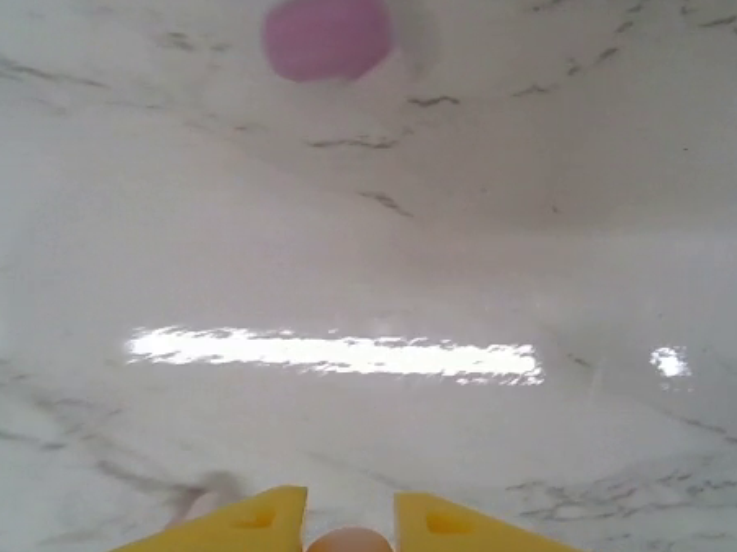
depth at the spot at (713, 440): 14 centimeters.
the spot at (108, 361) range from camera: 15 centimeters.
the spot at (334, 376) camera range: 15 centimeters.
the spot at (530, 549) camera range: 7 centimeters.
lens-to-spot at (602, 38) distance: 11 centimeters.
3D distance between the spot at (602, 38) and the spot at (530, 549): 8 centimeters.
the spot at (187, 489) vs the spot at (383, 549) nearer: The spot at (383, 549).
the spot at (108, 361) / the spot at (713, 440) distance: 14 centimeters.
